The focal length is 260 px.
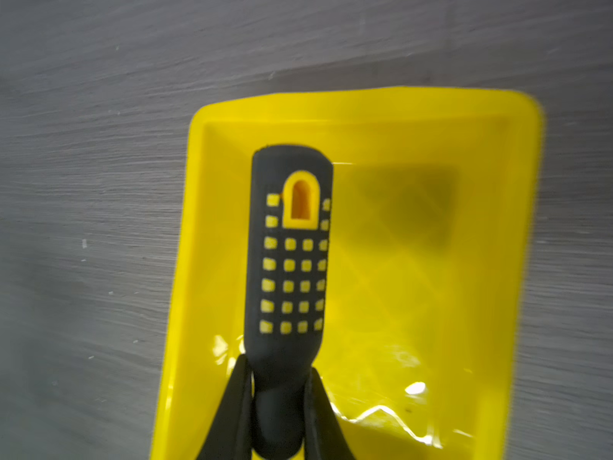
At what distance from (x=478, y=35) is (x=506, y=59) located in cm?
2.5

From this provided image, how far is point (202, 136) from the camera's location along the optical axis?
0.153m

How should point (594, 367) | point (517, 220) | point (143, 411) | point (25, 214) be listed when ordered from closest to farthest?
point (517, 220) → point (594, 367) → point (143, 411) → point (25, 214)

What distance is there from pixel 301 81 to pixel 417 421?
0.257 metres

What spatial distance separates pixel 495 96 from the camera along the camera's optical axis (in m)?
0.116

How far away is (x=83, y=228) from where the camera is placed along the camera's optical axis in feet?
0.935

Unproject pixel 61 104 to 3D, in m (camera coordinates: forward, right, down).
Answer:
(0.307, -0.310, -0.149)

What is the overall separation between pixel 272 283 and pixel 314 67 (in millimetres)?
203

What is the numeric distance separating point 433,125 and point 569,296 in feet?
0.437

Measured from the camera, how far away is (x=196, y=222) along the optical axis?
6.10 inches

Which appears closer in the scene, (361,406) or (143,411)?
(361,406)

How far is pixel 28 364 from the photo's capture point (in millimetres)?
304

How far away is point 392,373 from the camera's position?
0.618ft

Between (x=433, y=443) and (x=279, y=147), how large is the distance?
0.213 m

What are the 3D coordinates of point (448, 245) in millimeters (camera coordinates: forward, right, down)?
(182, 96, 10)

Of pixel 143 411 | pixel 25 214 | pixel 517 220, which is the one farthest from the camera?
pixel 25 214

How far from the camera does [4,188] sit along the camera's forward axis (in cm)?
33.6

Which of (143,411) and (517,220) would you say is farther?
(143,411)

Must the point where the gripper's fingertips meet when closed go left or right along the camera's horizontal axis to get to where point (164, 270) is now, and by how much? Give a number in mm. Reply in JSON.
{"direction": "left", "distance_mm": 136}

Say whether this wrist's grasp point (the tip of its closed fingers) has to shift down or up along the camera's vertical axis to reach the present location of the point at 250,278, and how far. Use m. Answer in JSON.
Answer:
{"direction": "up", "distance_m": 0.038}

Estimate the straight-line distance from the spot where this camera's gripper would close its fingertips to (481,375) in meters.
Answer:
0.091

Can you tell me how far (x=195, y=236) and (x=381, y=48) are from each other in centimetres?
18.9

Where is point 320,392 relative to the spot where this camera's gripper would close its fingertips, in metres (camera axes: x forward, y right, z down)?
(-0.016, 0.011, -0.005)

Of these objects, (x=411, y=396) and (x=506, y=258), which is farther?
(x=411, y=396)

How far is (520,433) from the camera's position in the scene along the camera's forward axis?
0.169 m

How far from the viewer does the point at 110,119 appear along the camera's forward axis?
28.1 cm

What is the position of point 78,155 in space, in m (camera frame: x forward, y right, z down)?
(0.293, -0.275, -0.084)
